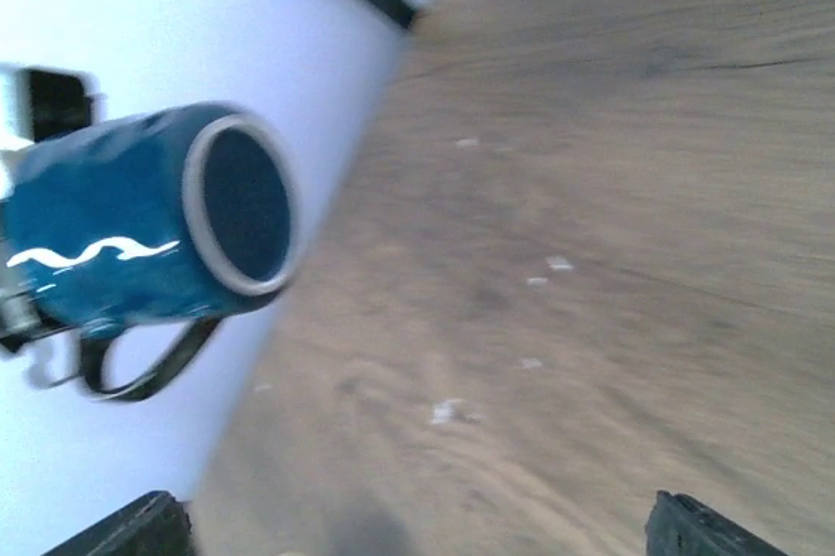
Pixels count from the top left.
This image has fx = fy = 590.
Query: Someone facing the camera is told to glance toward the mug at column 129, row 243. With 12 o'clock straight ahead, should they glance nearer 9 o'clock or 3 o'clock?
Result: 3 o'clock.
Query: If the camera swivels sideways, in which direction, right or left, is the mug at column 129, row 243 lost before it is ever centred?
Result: Right.
